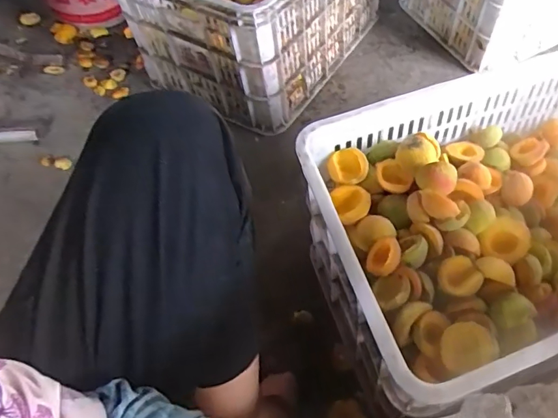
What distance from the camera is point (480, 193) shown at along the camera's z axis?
0.542 meters

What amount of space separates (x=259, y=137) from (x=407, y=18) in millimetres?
540

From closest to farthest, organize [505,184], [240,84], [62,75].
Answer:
[505,184] < [240,84] < [62,75]

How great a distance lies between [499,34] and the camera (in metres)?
0.902

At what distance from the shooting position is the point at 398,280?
0.502 m

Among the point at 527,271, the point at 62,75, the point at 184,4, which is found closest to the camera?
the point at 527,271

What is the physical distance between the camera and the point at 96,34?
1.097 metres

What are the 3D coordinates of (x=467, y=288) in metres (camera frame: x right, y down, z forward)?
(0.215, 0.091, 0.486)

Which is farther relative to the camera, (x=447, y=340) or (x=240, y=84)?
(x=240, y=84)

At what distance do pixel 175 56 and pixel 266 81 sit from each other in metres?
0.200

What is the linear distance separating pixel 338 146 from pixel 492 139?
0.249 metres

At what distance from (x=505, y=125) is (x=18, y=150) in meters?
0.860

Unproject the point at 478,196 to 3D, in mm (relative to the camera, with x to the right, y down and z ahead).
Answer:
(257, -15, 540)

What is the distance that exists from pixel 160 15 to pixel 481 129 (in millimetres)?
576

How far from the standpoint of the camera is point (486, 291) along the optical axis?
1.583 feet

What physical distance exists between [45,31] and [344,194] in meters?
0.867

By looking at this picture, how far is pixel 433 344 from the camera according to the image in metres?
0.470

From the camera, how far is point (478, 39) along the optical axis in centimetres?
90.9

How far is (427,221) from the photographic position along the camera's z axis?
0.551 m

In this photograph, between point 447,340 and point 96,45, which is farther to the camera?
point 96,45

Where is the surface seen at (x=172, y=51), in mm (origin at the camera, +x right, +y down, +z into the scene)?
(-190, -297, 883)

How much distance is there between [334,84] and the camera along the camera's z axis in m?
1.020

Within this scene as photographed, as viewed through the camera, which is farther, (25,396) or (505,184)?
(505,184)
